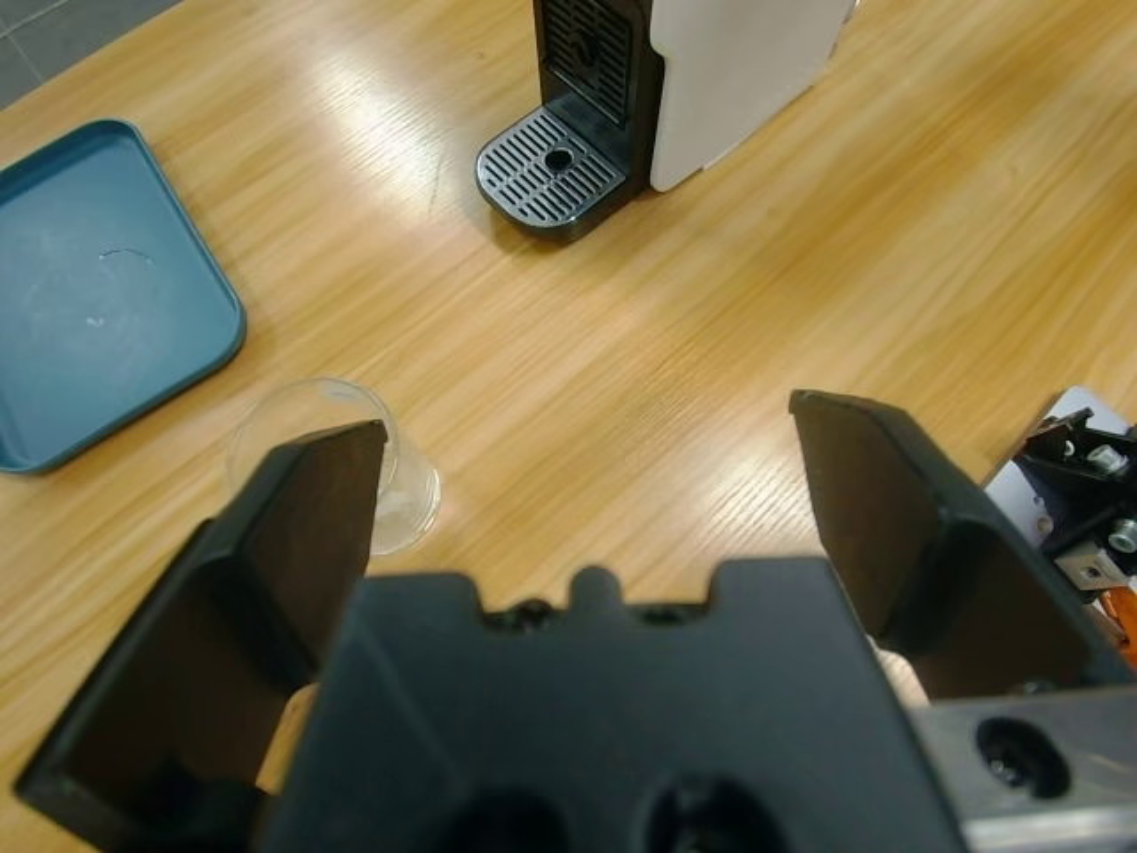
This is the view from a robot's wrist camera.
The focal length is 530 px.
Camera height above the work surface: 299 millimeters
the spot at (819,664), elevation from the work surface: 246 millimeters
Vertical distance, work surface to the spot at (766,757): 250 millimeters
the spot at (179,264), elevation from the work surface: 0 millimeters
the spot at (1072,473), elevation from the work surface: 33 millimeters
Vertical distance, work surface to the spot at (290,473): 214 millimeters
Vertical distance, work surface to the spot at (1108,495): 41 millimeters
